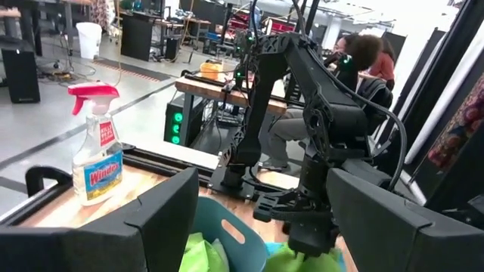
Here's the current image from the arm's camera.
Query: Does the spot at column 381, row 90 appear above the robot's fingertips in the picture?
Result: Yes.
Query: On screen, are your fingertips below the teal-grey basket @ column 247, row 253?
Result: No.
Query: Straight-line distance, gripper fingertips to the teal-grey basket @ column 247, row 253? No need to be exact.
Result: 36 centimeters away.
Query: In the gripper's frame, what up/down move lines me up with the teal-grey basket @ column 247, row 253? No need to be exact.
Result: Move 27 centimeters down.
